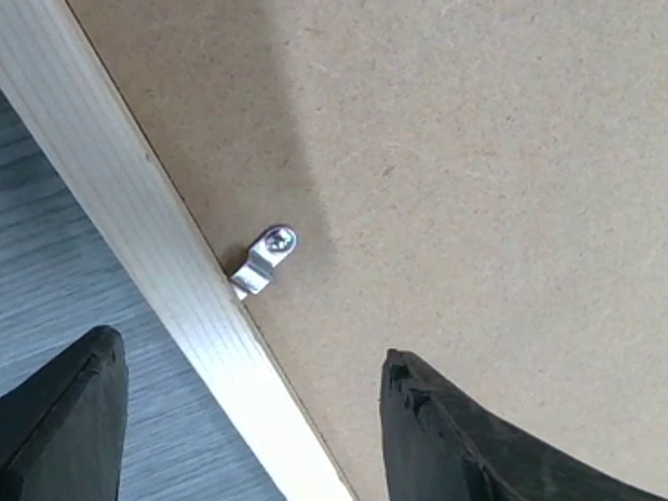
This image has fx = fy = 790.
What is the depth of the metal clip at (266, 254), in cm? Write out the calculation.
Physical size ≈ 2.0 cm
Edges: (238, 296), (288, 225)
Apparent size = √((288 - 238)² + (296 - 225)²) = 87 px
Distance from the camera = focal length × physical size / apparent size = 790 × 2.0 / 87 = 18.2 cm
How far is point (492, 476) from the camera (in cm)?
8.3
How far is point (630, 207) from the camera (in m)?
0.194
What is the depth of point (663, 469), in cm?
27.0
